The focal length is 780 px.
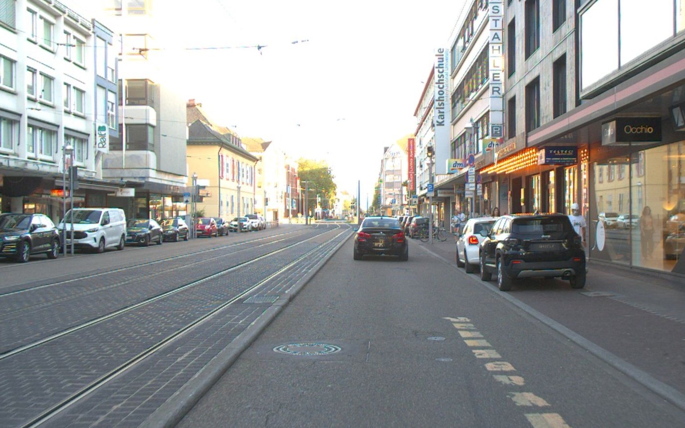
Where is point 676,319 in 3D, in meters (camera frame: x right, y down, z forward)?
(4.83, 1.46, 11.08)

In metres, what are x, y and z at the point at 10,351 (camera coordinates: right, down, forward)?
(-3.63, 1.44, 8.84)

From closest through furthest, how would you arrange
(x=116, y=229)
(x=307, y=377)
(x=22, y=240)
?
(x=307, y=377) → (x=22, y=240) → (x=116, y=229)

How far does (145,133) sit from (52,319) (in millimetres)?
55125

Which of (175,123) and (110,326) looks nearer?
(110,326)

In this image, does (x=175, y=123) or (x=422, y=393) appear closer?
(x=422, y=393)

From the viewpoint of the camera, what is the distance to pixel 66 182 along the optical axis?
128 feet

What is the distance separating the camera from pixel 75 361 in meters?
8.06

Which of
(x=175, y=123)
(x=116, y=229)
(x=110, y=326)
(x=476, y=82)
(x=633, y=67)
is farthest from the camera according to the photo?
(x=175, y=123)

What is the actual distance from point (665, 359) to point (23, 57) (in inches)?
1427

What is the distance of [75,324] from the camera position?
1107cm

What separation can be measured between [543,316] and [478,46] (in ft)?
129

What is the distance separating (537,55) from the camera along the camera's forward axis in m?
30.2

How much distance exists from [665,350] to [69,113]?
41.0 meters

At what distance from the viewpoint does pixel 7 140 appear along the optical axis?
38.0 m

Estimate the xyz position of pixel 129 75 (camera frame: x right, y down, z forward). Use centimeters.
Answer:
(-1596, -991, 5977)

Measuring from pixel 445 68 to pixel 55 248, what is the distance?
1570 inches

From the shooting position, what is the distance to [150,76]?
2359 inches

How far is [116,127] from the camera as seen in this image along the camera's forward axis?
51394 millimetres

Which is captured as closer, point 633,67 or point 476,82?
point 633,67

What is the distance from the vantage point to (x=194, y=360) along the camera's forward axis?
26.0ft

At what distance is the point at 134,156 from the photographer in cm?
5972

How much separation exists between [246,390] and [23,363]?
2.52 metres
